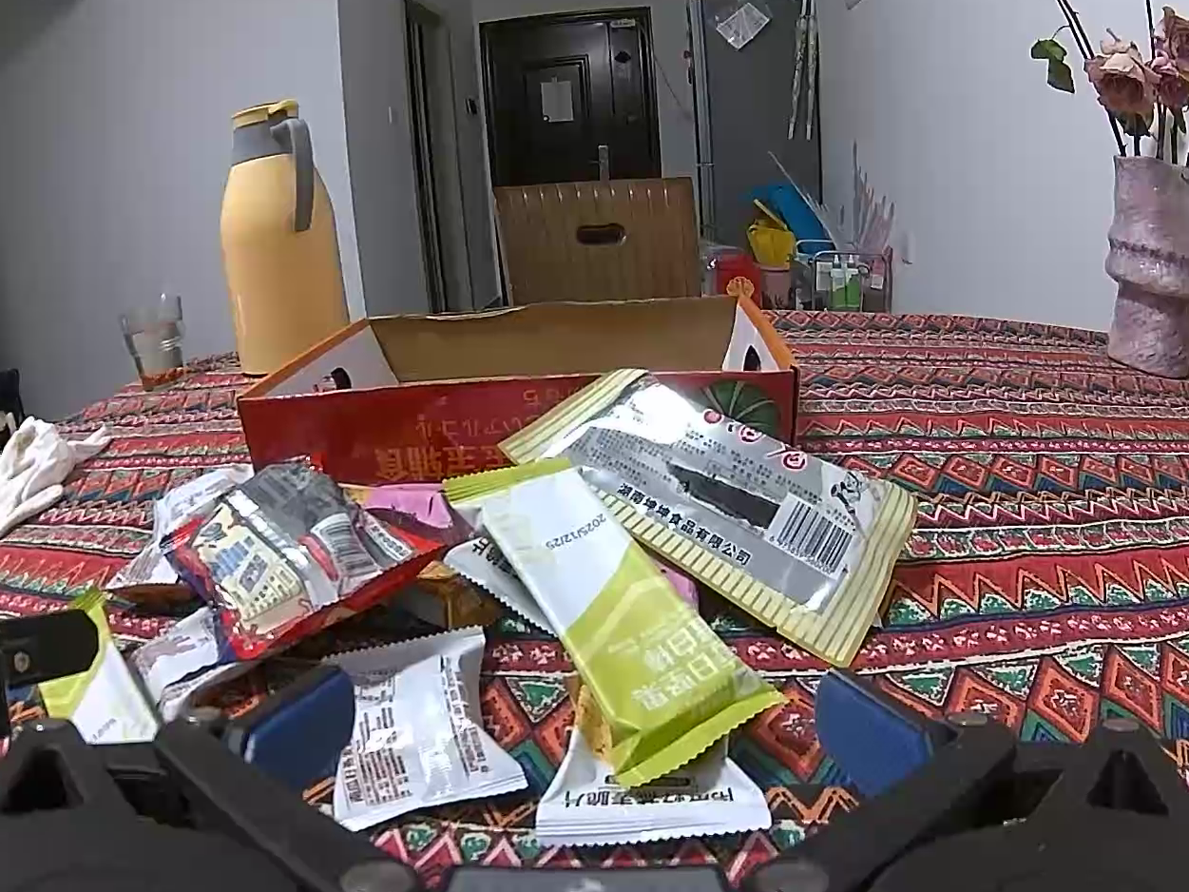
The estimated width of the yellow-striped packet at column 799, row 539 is 6.7 cm.
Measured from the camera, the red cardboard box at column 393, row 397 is 37.6 cm away.
